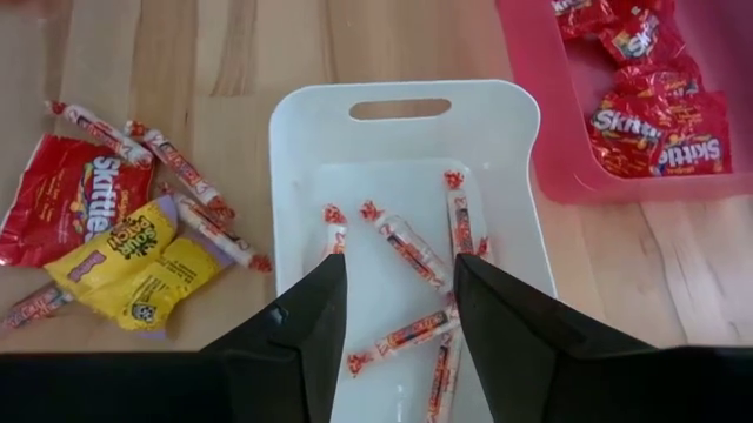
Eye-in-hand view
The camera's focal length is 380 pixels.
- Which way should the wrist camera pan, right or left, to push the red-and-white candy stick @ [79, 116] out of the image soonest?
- Right.
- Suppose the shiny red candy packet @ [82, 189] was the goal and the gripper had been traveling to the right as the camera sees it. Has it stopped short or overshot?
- Overshot.
